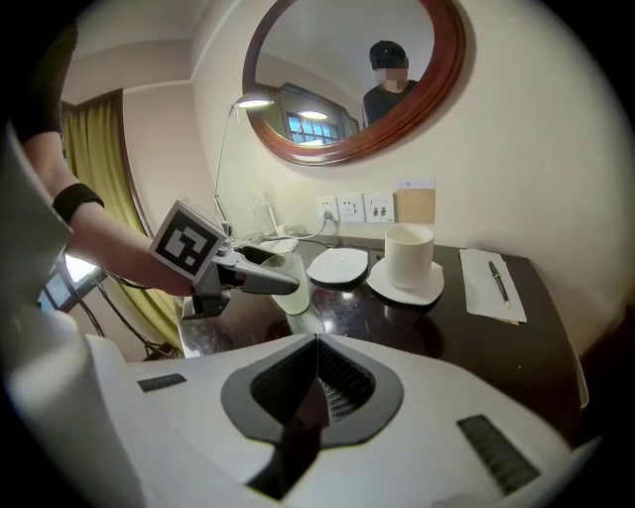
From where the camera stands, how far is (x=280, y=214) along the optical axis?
0.709m

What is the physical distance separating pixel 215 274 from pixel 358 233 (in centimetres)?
44.4

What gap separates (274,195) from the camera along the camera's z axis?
2.189 ft

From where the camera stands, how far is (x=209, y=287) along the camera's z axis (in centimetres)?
15.0

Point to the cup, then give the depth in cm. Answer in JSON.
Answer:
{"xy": [297, 300], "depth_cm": 23.8}

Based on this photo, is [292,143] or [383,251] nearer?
[383,251]

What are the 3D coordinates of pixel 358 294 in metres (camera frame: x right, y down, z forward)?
(0.075, 0.071, 0.276)

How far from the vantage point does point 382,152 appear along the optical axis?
328 millimetres

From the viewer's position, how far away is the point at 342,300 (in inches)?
10.71

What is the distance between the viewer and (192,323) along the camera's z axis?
0.945 feet

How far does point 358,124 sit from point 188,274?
47.8 centimetres

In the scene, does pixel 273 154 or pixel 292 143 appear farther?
pixel 273 154

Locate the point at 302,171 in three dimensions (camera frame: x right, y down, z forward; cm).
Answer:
(-6.4, -32.0, 50.9)

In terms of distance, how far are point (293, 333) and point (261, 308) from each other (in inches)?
4.27

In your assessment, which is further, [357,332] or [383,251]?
[383,251]

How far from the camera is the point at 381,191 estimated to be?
15.21 inches

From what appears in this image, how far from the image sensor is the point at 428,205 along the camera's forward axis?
32.7 centimetres

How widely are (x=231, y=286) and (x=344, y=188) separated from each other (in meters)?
0.425
